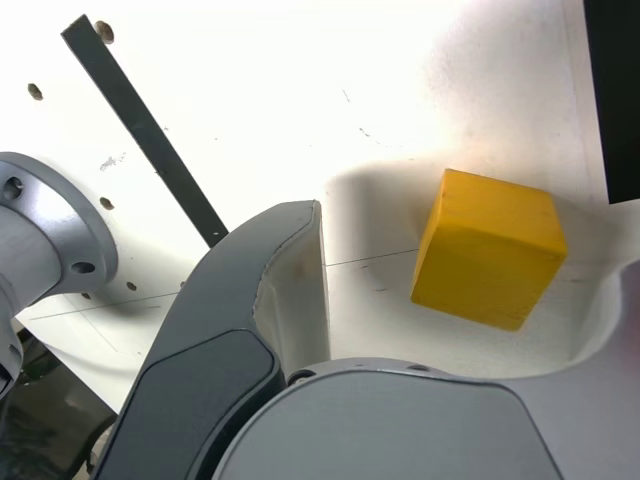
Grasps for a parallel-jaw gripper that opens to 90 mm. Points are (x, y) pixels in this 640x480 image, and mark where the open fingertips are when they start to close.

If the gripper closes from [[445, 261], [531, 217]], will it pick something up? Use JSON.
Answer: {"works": false, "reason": "too_narrow"}

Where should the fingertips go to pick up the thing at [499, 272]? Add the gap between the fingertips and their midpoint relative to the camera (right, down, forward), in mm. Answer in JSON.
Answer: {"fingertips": [[373, 212], [591, 262]], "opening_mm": 82, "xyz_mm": [62, -2, 150]}

